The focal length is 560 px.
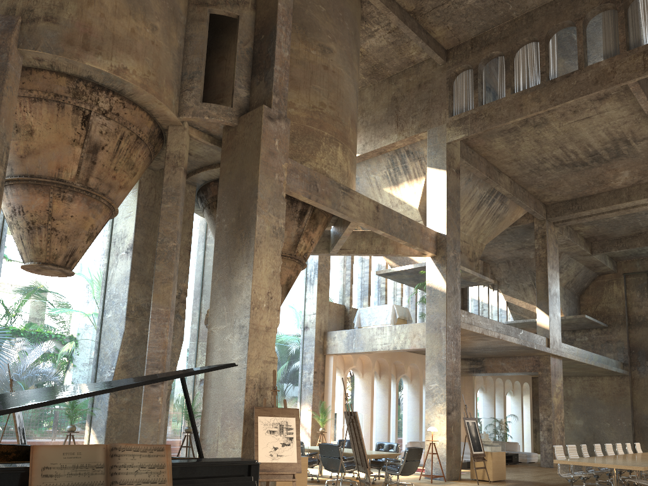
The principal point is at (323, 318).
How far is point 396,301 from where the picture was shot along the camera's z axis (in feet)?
67.9

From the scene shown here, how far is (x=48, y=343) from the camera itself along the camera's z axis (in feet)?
133

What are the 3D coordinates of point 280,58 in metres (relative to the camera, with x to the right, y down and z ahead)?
(-0.75, -4.48, 9.60)

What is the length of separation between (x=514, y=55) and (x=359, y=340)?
28.2 feet

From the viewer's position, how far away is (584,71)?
12.7 m

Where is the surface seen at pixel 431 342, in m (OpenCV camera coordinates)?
(2.77, 0.61, 14.30)

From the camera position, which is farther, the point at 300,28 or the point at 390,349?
the point at 390,349

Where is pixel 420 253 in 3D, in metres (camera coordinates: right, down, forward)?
(2.53, -1.70, 14.58)

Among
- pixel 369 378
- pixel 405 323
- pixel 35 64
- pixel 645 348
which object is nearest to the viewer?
pixel 35 64

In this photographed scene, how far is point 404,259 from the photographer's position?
60.1 feet

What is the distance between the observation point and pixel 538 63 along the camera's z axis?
45.3ft

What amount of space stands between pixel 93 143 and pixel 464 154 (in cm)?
1070

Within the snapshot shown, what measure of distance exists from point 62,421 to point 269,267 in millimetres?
38126

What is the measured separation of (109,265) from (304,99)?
535 centimetres

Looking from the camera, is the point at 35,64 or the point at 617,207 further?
the point at 617,207

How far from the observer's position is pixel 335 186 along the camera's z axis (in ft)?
38.6

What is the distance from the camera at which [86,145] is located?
28.8 ft

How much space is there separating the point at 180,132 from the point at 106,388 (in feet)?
29.3

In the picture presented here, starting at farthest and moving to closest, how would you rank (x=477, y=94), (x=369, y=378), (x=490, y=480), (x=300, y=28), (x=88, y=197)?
1. (x=369, y=378)
2. (x=477, y=94)
3. (x=490, y=480)
4. (x=300, y=28)
5. (x=88, y=197)

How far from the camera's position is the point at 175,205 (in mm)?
9483

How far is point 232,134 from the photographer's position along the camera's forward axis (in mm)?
9689

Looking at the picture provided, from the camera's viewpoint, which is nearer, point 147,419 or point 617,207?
point 147,419

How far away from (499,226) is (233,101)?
13160 millimetres
